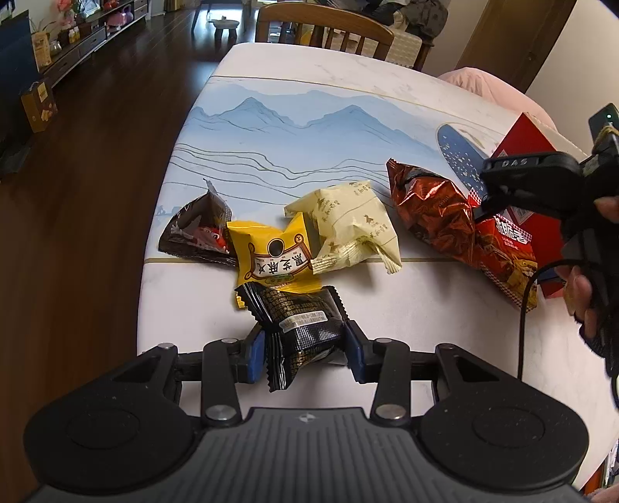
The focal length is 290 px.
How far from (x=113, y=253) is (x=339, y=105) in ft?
3.31

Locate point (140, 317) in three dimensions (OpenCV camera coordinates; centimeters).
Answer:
(-10.7, 3.8, 16.2)

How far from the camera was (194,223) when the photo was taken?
17.0cm

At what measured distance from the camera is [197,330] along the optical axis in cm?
16.7

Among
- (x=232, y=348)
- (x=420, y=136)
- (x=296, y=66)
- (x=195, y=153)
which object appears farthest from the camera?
(x=296, y=66)

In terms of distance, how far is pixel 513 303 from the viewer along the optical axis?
23.2cm

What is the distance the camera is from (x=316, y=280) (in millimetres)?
193

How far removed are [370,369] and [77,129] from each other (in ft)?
6.57

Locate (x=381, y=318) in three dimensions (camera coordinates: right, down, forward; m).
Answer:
(0.053, 0.042, 0.197)

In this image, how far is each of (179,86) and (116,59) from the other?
1118 mm

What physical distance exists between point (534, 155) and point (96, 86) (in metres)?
2.56

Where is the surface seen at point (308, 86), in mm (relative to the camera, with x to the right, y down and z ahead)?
(2, -241, 355)

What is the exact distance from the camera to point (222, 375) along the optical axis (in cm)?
7.8

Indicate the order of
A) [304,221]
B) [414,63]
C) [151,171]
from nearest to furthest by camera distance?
[304,221]
[151,171]
[414,63]

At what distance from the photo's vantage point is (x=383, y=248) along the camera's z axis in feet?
0.60

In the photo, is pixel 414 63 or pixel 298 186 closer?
pixel 298 186

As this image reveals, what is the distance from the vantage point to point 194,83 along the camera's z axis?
65.59 inches

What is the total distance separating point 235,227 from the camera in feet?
0.57

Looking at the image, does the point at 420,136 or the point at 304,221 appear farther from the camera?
the point at 420,136

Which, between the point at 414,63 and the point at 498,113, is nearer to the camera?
the point at 498,113

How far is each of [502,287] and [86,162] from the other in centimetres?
169.1

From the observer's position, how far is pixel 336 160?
0.904ft

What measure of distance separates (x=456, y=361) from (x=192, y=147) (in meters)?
0.27
